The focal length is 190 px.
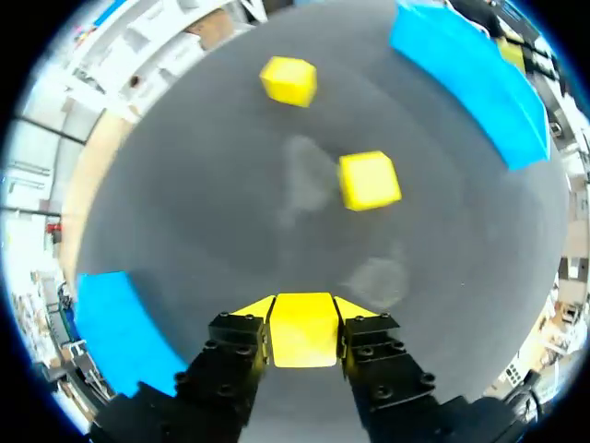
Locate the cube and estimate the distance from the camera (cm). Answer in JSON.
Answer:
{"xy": [304, 330], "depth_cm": 9.1}

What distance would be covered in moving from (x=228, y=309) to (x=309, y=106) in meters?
0.200

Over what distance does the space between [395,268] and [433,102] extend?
18.3 centimetres

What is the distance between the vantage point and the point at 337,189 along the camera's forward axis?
5.94 inches

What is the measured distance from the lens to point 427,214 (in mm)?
143

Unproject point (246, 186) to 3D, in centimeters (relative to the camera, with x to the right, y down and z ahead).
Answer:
(-4.8, -3.3, 15.7)

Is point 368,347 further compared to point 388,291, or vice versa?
point 388,291

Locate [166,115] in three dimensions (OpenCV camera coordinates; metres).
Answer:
(-0.173, -0.138, 0.169)

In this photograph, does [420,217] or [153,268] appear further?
[153,268]

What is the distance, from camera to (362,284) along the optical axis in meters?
0.146

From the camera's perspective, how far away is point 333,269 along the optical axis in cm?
14.9

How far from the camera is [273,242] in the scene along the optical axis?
0.154 m

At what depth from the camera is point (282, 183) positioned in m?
0.154

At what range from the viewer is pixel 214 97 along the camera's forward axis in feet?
0.537

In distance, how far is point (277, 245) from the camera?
15.3 centimetres

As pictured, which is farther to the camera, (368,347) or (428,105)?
(428,105)

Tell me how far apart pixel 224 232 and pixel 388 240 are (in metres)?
0.137

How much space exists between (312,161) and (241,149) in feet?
0.210
